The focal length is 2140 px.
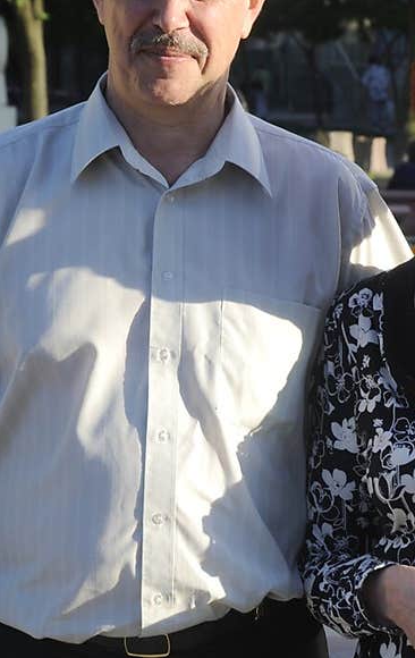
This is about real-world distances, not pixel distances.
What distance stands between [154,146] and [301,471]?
19.1 inches

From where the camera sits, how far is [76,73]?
214 ft

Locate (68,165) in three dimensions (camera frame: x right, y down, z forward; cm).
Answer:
(-19, -22, 293)

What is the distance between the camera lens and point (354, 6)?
4190cm

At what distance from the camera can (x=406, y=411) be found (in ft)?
9.02

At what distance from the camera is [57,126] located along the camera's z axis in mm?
3013

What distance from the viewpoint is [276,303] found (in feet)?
9.56

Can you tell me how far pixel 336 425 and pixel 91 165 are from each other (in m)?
0.48

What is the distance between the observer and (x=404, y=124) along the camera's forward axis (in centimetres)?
3387

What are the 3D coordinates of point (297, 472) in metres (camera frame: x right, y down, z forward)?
(0.12, 0.20, 2.94)

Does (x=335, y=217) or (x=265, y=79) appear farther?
(x=265, y=79)

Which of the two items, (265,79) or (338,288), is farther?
(265,79)

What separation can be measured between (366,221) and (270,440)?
364 mm

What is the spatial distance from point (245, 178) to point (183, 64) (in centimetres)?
20

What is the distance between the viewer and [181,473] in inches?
111

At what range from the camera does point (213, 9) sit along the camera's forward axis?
2.86m

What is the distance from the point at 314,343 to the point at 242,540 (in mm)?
304

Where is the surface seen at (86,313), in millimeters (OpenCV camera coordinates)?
(-160, -20, 2855)

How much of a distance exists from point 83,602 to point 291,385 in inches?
16.1

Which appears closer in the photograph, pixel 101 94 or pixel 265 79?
pixel 101 94

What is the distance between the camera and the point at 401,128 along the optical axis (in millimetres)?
33552
